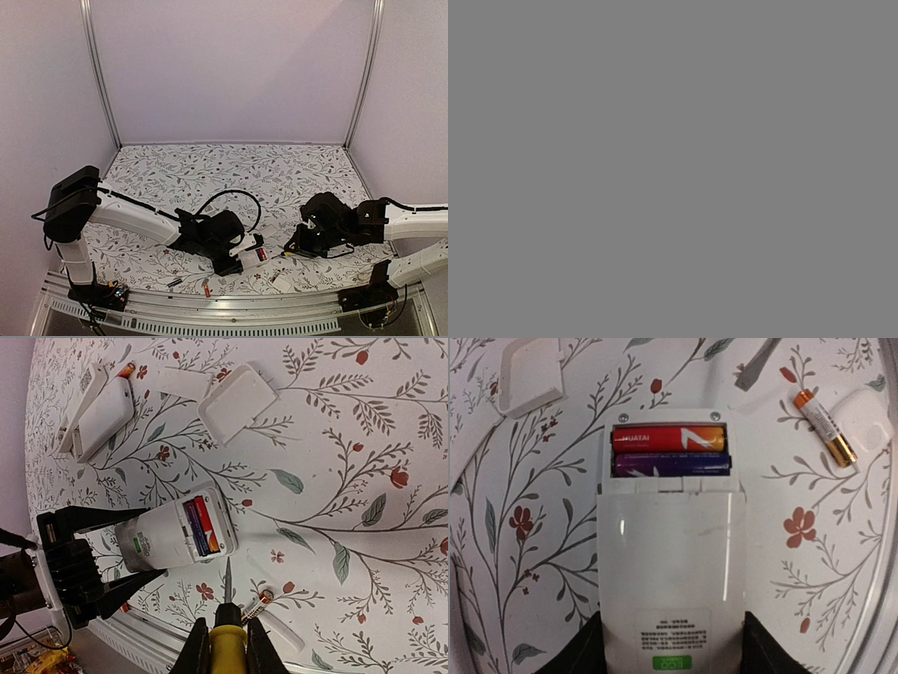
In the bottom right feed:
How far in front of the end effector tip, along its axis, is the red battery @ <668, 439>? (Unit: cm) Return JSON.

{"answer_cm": 2.7}

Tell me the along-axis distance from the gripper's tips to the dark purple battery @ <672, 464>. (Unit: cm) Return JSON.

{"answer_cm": 2.2}

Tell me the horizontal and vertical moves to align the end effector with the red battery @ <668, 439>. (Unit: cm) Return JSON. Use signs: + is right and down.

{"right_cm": -0.2, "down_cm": -7.1}

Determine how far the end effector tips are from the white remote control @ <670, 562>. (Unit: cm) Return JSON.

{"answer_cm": 3.4}

